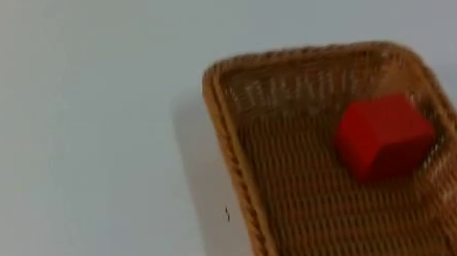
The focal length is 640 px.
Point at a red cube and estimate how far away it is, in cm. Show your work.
Position in the image: (385, 138)
Opposite edges: (377, 98), (392, 176)
Apparent size = sqrt((392 - 377)**2 + (176 - 98)**2) = 79 px
Real size ~ 6.3 cm
Depth = focal length * real size / apparent size = 640 * 6.3 / 79 = 51.0 cm
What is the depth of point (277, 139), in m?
0.56
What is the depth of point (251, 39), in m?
0.68
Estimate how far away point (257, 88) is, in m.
0.57
